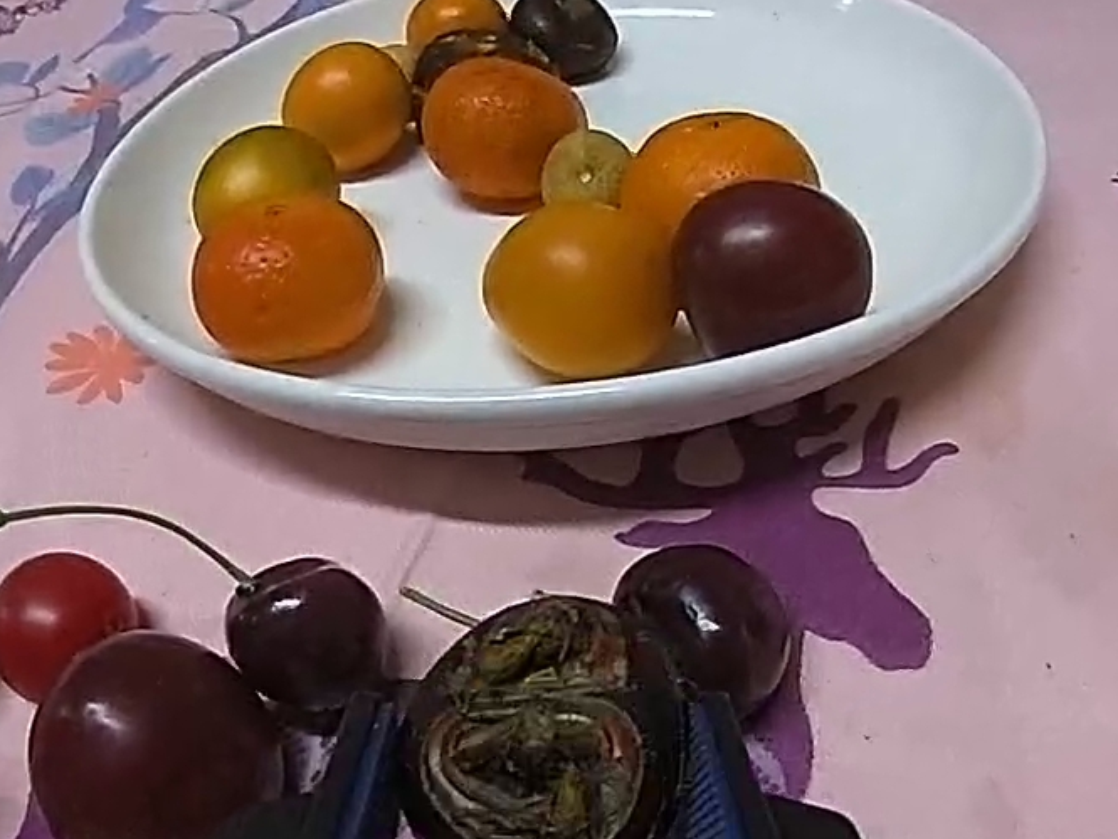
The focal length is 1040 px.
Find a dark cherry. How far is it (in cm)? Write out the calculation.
Position in the image: (718, 619)
Edge pixels: (653, 553), (779, 685)
Span in the image = sqrt((779 - 653)^2 + (685 - 553)^2) = 182 px
Real span ≈ 2.9 cm
Depth = focal length * real span / span in the image = 1040 * 2.9 / 182 = 16.6 cm
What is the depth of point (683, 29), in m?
0.338
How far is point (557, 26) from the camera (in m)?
0.319
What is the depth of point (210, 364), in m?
0.190
